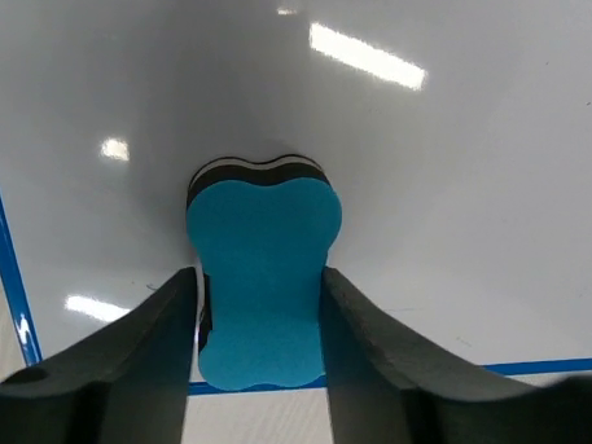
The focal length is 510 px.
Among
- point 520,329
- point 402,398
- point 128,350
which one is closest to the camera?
point 402,398

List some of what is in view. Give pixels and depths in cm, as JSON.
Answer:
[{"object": "blue eraser", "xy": [262, 281], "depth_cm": 13.7}]

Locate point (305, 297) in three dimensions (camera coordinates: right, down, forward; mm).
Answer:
(2, 21, 140)

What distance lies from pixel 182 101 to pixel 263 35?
28 mm

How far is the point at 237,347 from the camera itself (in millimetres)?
146

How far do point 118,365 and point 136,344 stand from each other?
0.033ft

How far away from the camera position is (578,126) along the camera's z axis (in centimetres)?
15.9

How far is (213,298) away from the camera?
13.8cm

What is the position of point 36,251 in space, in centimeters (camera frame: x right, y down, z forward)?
(-8.0, 0.9, 15.0)

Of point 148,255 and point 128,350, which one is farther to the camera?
point 148,255

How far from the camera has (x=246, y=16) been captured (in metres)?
0.13

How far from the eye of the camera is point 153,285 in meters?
0.16

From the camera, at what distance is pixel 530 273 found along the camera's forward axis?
18.4 cm

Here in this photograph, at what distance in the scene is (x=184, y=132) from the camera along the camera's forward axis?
0.459ft

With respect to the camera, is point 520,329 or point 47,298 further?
point 520,329

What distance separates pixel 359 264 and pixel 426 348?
3.19 inches

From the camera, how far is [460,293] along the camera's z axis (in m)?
0.18

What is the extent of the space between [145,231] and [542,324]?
0.15 meters
